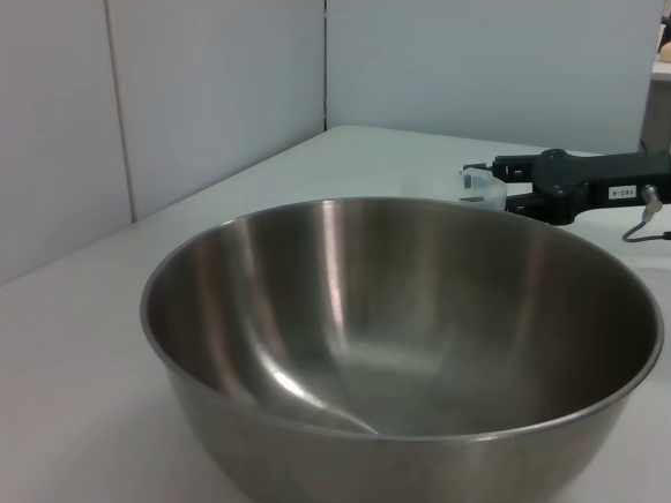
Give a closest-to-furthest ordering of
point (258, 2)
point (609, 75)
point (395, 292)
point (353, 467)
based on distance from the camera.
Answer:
1. point (353, 467)
2. point (395, 292)
3. point (258, 2)
4. point (609, 75)

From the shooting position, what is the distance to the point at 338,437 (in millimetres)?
215

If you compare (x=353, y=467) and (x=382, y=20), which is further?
(x=382, y=20)

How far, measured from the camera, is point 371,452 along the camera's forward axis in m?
0.216

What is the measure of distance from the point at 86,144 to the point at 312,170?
0.266 m

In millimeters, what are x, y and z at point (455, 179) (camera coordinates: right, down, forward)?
(122, -74, 719)

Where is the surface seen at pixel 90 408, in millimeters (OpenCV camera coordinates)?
(-129, 83, 370)

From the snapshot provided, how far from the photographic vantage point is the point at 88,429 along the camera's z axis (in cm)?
35.5

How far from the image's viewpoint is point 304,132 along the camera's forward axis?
0.869m

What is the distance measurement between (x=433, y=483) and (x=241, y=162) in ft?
1.865

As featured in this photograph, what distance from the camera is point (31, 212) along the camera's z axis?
0.507 meters

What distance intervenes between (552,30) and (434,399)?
22.63 inches

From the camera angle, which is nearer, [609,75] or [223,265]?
[223,265]

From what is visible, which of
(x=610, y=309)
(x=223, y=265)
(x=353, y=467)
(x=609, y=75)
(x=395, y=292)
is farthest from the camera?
(x=609, y=75)

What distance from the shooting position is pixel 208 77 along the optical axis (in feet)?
2.179

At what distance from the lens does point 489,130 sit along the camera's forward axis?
2.859 ft

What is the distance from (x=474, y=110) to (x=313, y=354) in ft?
1.818

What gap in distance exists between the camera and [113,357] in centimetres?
41.6

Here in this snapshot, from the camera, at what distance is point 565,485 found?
25.5 cm

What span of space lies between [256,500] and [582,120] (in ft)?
2.306

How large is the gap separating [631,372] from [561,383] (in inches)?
2.62

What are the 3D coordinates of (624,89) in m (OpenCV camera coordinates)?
(0.327, -0.184, 0.811)

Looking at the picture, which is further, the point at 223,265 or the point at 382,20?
the point at 382,20
